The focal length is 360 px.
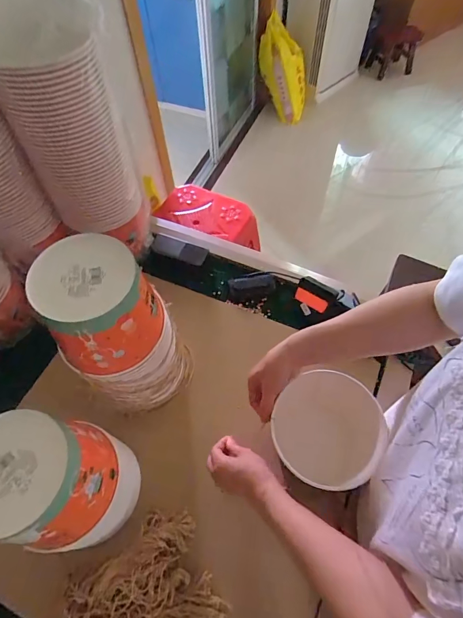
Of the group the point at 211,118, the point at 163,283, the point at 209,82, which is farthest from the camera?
the point at 211,118

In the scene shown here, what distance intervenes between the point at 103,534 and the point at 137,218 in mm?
580

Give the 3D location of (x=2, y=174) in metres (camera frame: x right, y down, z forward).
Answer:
(-0.375, -0.219, 0.595)

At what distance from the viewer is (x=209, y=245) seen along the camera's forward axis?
85.2 centimetres

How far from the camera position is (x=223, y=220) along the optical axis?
1.12 m

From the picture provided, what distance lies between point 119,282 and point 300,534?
14.85 inches

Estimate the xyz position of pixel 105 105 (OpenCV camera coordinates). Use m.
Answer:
(-0.194, -0.312, 0.558)

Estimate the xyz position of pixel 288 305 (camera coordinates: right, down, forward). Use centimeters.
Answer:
(12.1, -0.7, 77.8)

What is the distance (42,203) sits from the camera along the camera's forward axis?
0.66m

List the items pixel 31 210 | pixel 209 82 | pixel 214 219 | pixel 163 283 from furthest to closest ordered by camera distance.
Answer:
pixel 209 82 > pixel 214 219 > pixel 163 283 > pixel 31 210

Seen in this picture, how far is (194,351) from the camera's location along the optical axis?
701mm

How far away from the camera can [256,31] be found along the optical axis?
1979mm

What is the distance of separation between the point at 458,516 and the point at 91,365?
16.78 inches

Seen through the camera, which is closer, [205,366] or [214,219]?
[205,366]

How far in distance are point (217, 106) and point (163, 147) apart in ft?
3.18

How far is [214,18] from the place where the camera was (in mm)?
1729

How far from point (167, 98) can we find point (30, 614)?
8.661 ft

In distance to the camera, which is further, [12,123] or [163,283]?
[163,283]

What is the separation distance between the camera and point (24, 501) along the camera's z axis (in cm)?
38.7

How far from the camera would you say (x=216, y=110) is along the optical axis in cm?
225.7

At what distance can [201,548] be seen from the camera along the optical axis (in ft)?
1.82

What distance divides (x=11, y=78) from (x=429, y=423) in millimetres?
679
